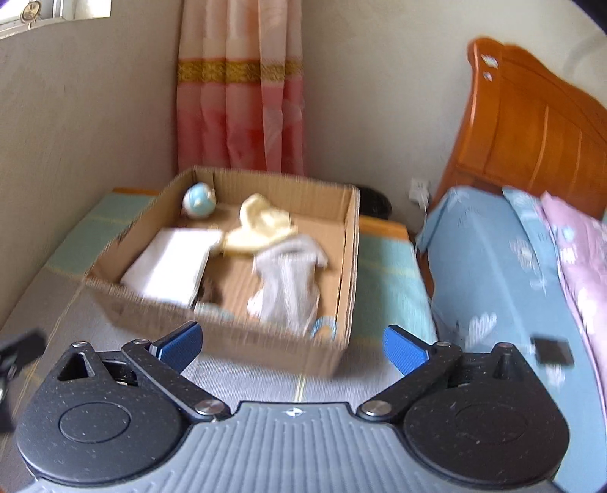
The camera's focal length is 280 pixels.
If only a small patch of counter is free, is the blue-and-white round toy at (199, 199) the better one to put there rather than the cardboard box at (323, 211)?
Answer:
yes
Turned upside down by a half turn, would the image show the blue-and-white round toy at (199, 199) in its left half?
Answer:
no
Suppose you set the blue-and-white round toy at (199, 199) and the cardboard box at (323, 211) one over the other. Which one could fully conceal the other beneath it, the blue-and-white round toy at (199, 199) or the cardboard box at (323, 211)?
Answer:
the cardboard box
